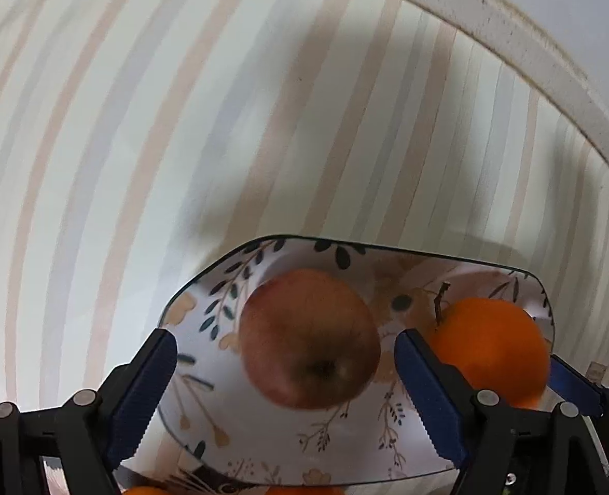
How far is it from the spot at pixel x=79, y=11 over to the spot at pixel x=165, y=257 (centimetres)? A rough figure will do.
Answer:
About 19 centimetres apart.
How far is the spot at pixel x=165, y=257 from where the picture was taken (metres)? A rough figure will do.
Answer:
0.16 metres or so.
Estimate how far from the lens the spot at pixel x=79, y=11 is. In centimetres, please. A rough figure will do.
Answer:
13 centimetres from the camera.
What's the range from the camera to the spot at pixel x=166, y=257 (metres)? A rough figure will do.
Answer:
The spot at pixel x=166, y=257 sits about 0.16 metres away.
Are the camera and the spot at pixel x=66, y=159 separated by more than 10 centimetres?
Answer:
Yes.
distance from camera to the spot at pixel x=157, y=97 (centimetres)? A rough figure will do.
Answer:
Maybe 15 centimetres.
